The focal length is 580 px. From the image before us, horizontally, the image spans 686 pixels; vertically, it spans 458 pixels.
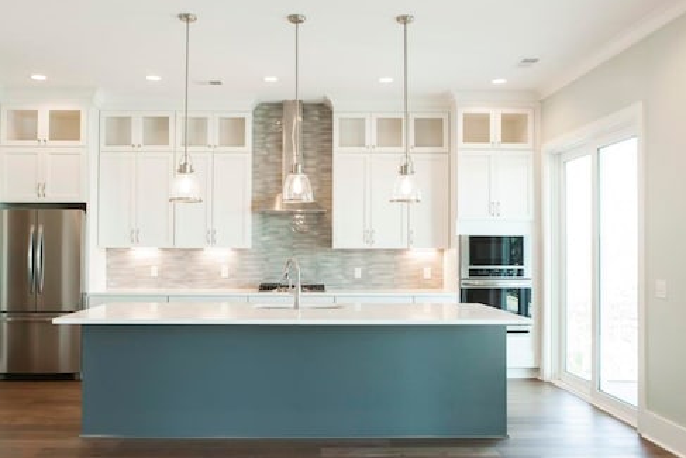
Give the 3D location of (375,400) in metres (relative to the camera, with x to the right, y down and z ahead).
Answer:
(0.21, 1.14, 3.84)

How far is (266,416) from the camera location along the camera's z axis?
379 cm

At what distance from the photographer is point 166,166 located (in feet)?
19.6

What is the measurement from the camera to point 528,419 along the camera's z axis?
442 cm

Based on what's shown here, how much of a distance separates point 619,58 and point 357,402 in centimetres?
318

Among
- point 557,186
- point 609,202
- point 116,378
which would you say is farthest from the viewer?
point 557,186

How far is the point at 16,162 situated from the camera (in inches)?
223

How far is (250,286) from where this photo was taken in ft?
20.5

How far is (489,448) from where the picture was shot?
3736 millimetres

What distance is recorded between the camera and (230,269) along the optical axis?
624 centimetres

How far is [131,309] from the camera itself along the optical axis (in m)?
3.89

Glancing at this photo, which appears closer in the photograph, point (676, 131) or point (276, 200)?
point (676, 131)

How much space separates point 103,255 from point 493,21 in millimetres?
4439

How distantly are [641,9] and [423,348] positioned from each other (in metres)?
2.62

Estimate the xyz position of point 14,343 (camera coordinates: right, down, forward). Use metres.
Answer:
(-3.17, 1.10, 5.46)

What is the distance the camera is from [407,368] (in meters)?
3.85

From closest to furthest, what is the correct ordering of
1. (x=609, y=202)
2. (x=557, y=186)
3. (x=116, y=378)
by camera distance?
(x=116, y=378)
(x=609, y=202)
(x=557, y=186)

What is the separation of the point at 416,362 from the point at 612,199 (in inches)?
86.9

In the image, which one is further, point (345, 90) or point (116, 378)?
point (345, 90)

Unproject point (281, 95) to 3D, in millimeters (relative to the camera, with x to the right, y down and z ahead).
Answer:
(-638, -1370, 5969)

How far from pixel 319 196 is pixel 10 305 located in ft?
10.7

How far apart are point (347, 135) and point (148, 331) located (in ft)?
10.5

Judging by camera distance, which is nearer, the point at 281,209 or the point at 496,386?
the point at 496,386
